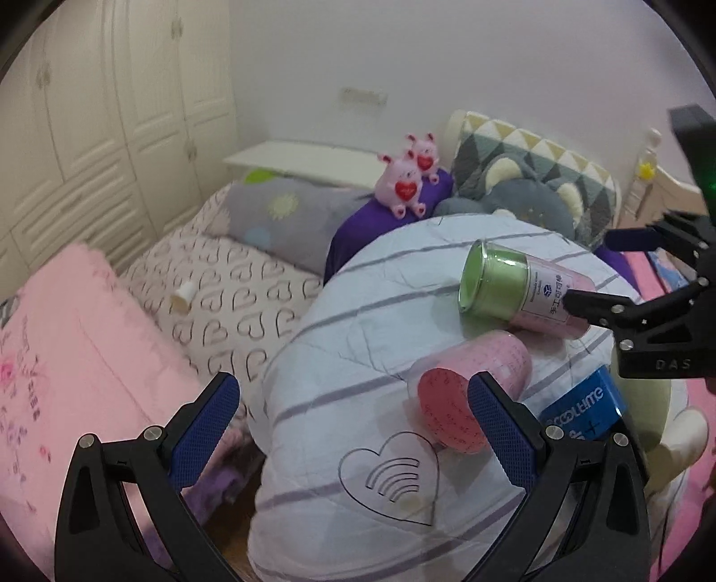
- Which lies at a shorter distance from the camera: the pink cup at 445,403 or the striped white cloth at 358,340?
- Pretty sure it's the pink cup.
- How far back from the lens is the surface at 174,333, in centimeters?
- The depth is 67cm.
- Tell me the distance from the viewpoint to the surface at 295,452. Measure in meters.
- Depth: 0.15m.
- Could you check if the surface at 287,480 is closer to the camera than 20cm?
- Yes.
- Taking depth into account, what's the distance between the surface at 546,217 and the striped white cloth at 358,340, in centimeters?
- roughly 78cm
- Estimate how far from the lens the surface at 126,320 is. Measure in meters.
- About 0.46m.
